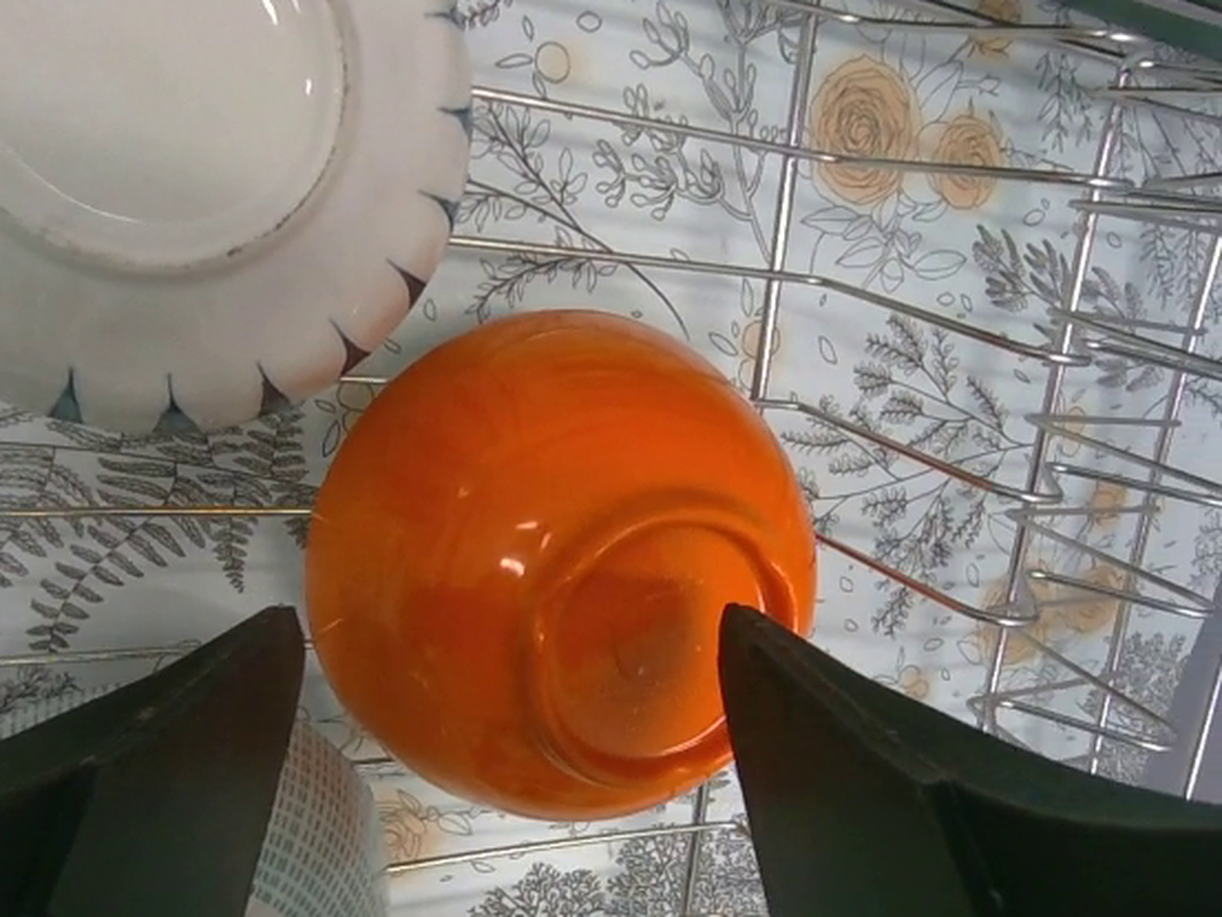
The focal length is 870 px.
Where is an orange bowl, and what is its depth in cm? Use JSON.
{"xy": [546, 509], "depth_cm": 15.2}
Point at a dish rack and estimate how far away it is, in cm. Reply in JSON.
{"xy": [1117, 449], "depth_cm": 31.1}
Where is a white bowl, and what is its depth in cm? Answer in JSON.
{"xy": [149, 199], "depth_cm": 11.3}
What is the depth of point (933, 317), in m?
0.253
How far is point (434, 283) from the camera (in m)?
0.209
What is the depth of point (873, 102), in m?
0.242
